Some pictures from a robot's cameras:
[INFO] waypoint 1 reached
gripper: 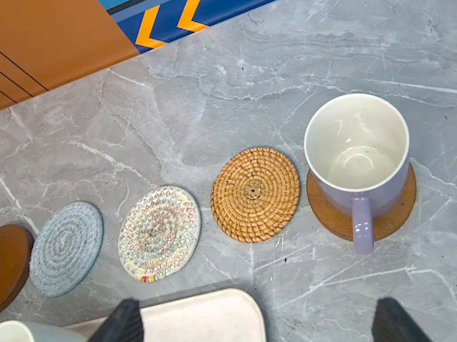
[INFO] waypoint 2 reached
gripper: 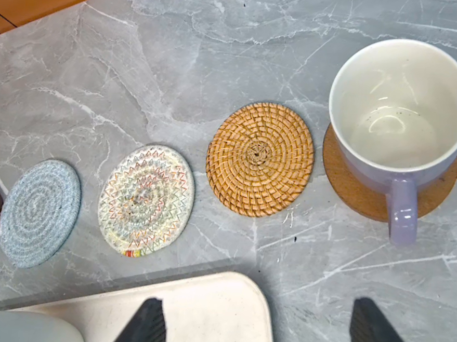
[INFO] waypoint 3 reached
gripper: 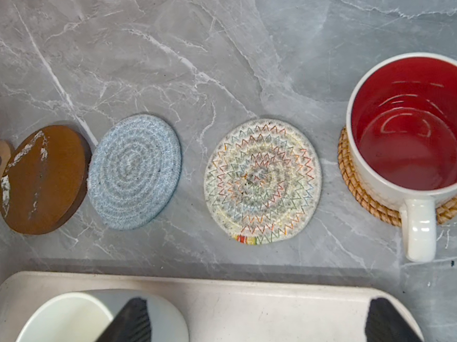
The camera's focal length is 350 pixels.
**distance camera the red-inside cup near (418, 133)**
26.6 cm

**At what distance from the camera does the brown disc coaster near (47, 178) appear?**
39.5 cm

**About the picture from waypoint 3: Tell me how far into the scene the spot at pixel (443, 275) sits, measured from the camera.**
25.1 cm

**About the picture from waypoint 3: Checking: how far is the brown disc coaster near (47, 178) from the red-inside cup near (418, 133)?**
36.6 cm

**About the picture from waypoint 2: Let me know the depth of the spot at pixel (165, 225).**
35.3 cm

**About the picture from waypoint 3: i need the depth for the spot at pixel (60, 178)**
38.8 cm

